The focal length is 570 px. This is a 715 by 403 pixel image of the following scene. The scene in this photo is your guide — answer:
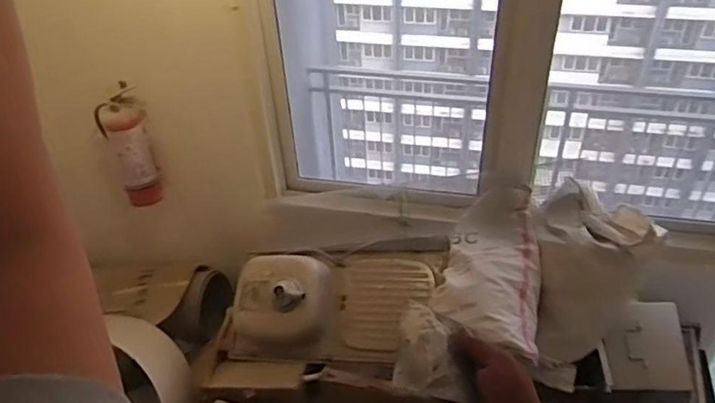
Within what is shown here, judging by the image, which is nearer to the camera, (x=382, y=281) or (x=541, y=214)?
(x=541, y=214)

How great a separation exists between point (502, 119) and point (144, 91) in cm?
127.5

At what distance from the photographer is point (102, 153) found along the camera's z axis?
2.264 metres

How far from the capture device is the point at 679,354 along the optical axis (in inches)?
65.95

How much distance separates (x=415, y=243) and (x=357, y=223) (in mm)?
231

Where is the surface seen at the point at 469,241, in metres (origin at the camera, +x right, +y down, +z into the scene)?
(0.384, 0.138, 1.940)

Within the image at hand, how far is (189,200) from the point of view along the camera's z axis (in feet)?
7.796

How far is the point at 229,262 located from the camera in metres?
2.537

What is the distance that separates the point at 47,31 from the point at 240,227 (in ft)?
3.291

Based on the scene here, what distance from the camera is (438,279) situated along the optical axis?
1.940m

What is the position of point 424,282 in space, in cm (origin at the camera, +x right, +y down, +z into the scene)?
(23.7, 28.7, 200.8)

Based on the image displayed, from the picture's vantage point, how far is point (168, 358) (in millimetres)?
2086

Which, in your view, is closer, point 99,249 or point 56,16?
point 56,16

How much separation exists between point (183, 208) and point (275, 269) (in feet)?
2.239

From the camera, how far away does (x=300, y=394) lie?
6.593 ft

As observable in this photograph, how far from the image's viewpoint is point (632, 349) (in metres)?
1.718

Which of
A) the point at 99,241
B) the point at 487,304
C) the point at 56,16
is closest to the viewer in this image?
the point at 487,304

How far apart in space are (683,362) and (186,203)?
1889 mm

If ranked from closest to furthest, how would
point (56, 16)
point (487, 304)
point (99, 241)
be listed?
point (487, 304) → point (56, 16) → point (99, 241)

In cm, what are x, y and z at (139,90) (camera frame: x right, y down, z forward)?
(-78.8, -40.2, 207.5)

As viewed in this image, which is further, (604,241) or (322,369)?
(322,369)

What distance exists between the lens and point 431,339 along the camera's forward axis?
1.896 ft

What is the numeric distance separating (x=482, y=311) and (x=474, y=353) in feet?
3.697
